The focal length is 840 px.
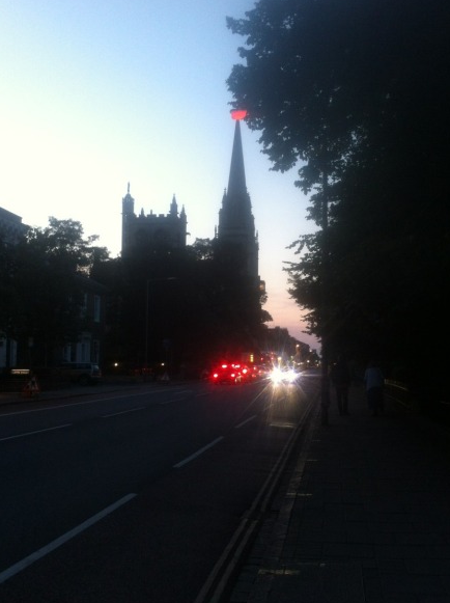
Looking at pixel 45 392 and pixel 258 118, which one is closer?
pixel 258 118

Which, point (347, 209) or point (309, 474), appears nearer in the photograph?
point (309, 474)

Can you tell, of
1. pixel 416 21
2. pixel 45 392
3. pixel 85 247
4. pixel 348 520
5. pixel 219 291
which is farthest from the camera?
pixel 219 291

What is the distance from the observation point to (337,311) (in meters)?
23.9

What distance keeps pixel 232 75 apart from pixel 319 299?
550 inches

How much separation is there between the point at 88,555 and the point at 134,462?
21.4 ft

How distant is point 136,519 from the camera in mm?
9314

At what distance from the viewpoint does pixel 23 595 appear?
631cm

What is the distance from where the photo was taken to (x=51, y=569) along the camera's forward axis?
23.2ft

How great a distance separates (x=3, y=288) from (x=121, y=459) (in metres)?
23.8

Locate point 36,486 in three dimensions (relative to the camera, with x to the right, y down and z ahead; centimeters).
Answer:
(-255, 250, 1128)

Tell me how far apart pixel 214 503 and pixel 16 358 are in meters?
46.7

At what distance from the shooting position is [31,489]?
36.2 ft

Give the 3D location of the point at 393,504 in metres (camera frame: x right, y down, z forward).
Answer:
(2.02, 2.44, 9.99)

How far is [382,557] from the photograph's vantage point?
739 centimetres

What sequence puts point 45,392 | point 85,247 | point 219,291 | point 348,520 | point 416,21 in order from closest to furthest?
point 348,520 < point 416,21 < point 45,392 < point 85,247 < point 219,291

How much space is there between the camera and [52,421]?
22202 millimetres

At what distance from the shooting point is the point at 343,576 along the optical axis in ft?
22.1

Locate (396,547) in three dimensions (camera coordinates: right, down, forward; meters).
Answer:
(1.60, 2.29, 7.76)

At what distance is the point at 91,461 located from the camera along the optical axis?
1397cm

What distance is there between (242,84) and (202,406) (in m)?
17.5

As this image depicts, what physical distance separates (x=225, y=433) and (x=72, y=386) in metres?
31.1

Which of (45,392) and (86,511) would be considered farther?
(45,392)
